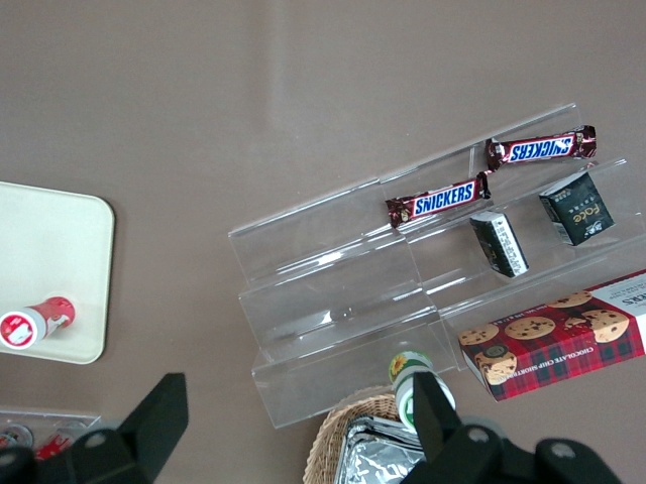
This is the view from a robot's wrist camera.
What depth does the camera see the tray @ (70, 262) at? ~59.4 centimeters
